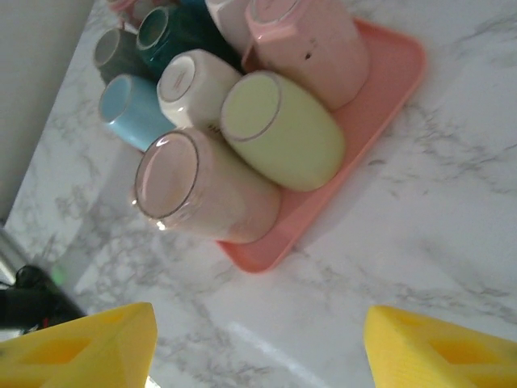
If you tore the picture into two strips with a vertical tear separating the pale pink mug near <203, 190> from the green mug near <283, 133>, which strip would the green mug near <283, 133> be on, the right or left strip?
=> right
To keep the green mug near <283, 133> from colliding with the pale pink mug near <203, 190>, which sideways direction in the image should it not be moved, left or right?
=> left
